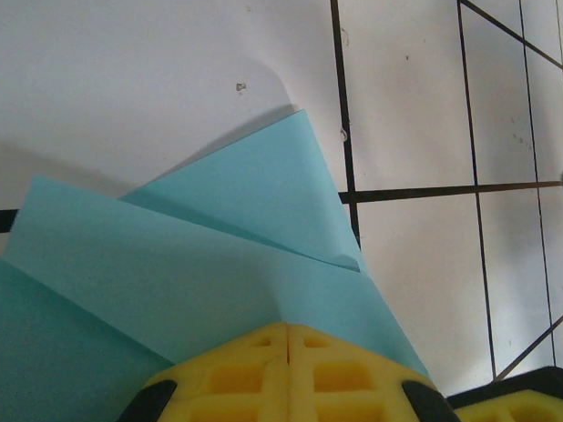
Pixel x=414, y=356: less than 30 cm from camera? -> yes
which is deeper pixel x=486, y=205 or the folded layers at pixel x=216, y=246
Use a full sentence. -> Of pixel x=486, y=205 and the folded layers at pixel x=216, y=246, the camera is farther from pixel x=486, y=205.
Taking 33 cm as the threshold, is pixel x=414, y=333 beyond it from the camera? -> no
Can you tell how far pixel x=506, y=278 is from the camera? Use a full sentence. -> The estimated depth of pixel x=506, y=278 from the camera is 20.3 cm.
From the camera, how far is pixel x=130, y=355? Use a full sentence. -> In this image, the depth of pixel x=130, y=355 is roughly 7.3 cm.
From the camera, how far is pixel x=235, y=308? Use a full sentence. -> Looking through the camera, pixel x=235, y=308 is about 8.7 cm away.
How much distance separates the camera from pixel x=49, y=86? Use a full sentence. -> The camera sees pixel x=49, y=86 at a depth of 6.8 cm.
What's the distance between pixel x=506, y=278 and the folded layers at pixel x=216, y=246? Use a full sentence. -> Pixel x=506, y=278 and the folded layers at pixel x=216, y=246 sit about 18.7 cm from each other.
